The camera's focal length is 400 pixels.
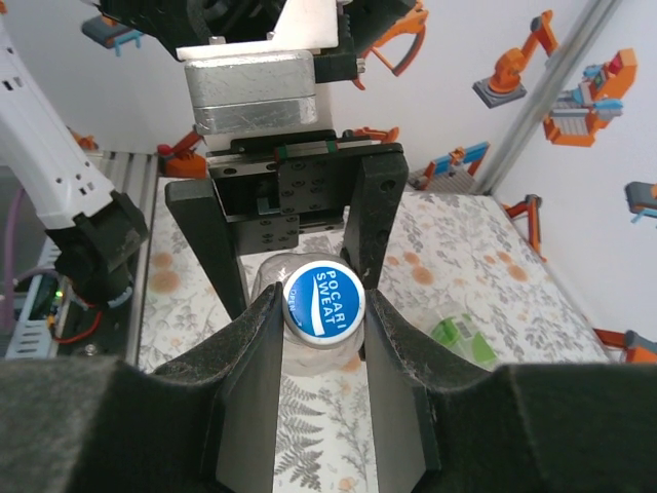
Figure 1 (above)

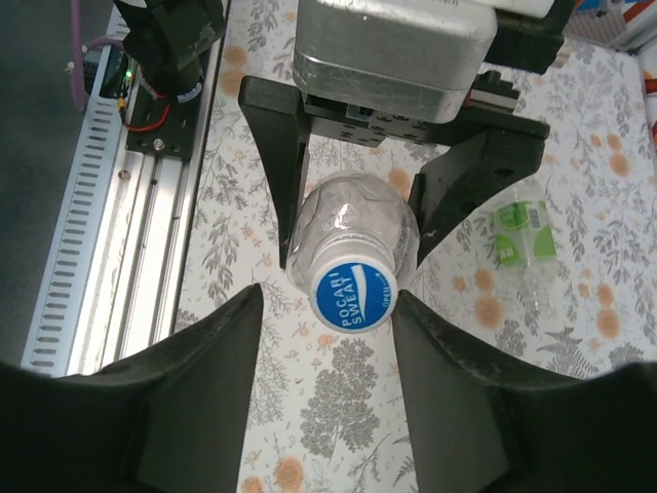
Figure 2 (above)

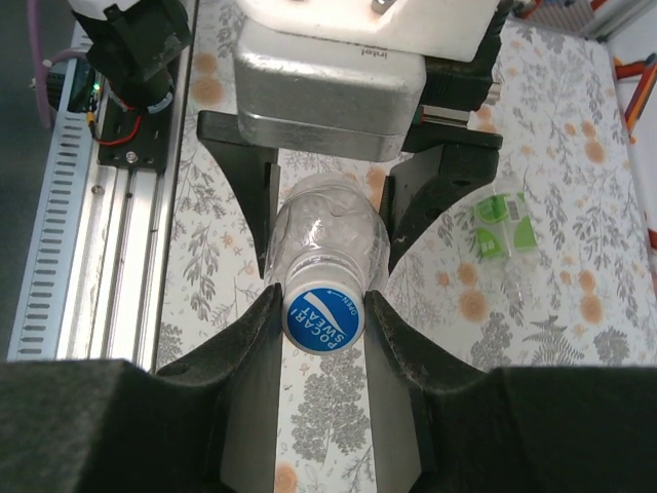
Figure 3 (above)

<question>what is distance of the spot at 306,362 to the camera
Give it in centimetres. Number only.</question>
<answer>8.1</answer>
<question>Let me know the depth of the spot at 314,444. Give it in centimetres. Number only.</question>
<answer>42.4</answer>
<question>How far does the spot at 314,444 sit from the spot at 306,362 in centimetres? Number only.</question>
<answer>39.1</answer>
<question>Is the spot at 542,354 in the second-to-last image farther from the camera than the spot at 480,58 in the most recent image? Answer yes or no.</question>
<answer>Yes</answer>
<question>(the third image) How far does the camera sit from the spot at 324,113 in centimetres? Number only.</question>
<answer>9.0</answer>
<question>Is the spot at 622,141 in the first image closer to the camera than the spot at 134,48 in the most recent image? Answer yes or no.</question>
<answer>No</answer>
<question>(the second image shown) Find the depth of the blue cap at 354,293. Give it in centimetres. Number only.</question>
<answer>13.1</answer>
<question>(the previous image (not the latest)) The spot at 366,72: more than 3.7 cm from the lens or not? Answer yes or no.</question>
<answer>Yes</answer>
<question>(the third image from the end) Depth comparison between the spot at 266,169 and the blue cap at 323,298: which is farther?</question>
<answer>spot at 266,169</answer>
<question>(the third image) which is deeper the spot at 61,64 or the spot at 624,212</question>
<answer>spot at 624,212</answer>
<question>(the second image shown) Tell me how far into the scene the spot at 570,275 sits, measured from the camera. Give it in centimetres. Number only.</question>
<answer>57.0</answer>
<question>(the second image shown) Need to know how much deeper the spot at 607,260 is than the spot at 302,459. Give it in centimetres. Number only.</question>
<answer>16.9</answer>
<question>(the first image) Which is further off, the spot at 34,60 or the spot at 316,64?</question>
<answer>spot at 34,60</answer>
